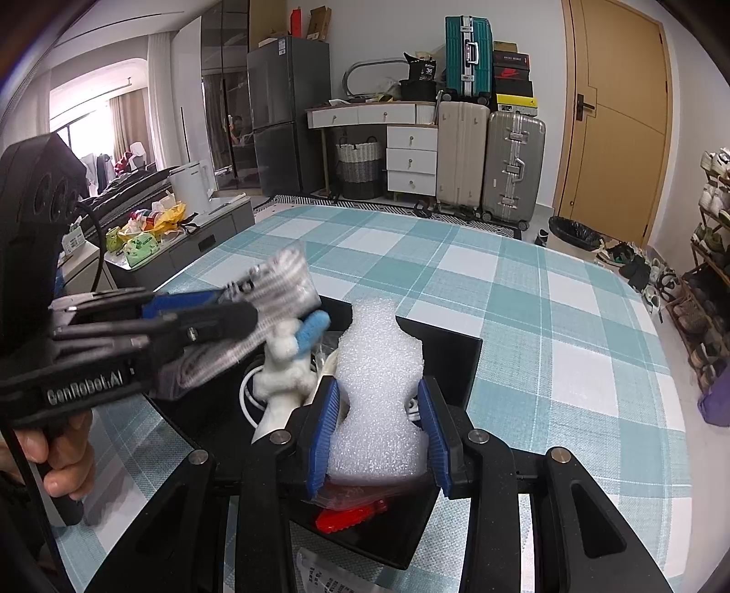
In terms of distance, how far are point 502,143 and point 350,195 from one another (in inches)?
47.45

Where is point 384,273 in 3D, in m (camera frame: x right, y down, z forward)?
(0.009, -0.055, 0.365)

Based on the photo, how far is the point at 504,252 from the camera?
16.20 inches

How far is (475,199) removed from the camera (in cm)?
166.9

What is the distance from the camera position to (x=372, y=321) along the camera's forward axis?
0.144m

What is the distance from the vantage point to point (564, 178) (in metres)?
1.571

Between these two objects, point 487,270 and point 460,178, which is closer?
point 487,270

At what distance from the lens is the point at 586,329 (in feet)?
0.885

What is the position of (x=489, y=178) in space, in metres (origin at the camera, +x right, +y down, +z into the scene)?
(0.717, -0.879, 1.549)

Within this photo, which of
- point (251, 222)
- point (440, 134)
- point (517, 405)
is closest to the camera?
point (517, 405)

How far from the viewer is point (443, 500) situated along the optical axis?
150mm

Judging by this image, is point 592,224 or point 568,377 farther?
point 592,224

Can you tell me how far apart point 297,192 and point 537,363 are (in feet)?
7.698

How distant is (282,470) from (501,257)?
1.372ft

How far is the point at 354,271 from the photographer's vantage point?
37.2cm

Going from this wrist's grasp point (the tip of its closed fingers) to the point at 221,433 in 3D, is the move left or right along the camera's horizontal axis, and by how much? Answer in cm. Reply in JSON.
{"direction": "left", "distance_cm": 11.2}

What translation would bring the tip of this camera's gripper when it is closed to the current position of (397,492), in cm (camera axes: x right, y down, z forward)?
(0.6, 2.7, -4.3)

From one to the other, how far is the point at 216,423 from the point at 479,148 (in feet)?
6.188

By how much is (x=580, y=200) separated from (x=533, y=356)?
7.025ft

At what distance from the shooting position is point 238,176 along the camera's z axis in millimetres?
2540

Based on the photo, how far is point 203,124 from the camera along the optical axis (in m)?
2.194

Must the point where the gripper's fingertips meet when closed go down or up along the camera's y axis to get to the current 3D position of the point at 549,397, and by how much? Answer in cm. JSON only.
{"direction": "down", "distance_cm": 3.6}

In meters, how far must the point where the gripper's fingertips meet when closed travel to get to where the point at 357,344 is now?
0.025

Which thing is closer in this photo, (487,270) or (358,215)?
(487,270)

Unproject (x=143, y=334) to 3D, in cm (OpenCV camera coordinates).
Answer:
(-10.5, 0.9, 9.3)

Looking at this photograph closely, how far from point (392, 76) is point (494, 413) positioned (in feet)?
7.909

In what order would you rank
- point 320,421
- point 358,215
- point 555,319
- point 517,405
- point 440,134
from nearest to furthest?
point 320,421, point 517,405, point 555,319, point 358,215, point 440,134
